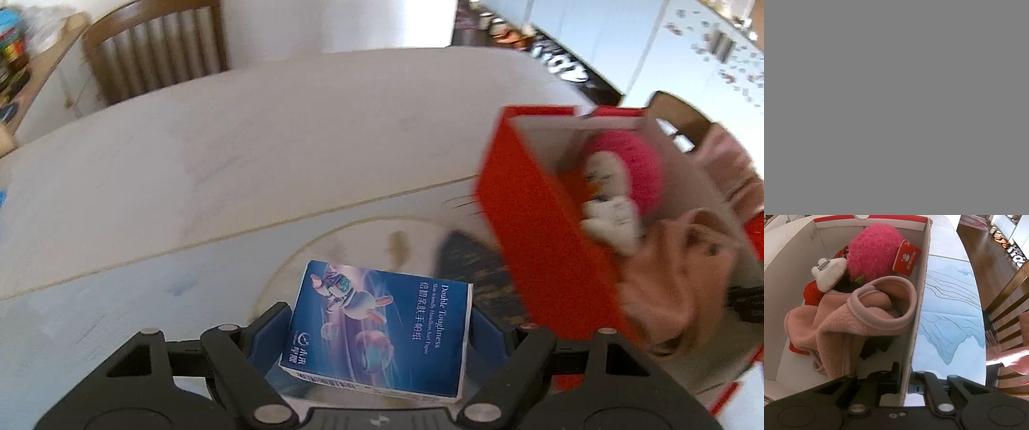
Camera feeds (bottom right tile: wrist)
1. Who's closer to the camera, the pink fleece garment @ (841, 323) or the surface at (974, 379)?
The pink fleece garment @ (841, 323).
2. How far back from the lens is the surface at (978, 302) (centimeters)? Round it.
25 cm.
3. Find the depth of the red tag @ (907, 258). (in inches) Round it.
7 in.
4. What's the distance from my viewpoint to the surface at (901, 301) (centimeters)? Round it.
15 cm.
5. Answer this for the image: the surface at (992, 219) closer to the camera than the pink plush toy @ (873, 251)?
Nope.
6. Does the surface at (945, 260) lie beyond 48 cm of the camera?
Nope.
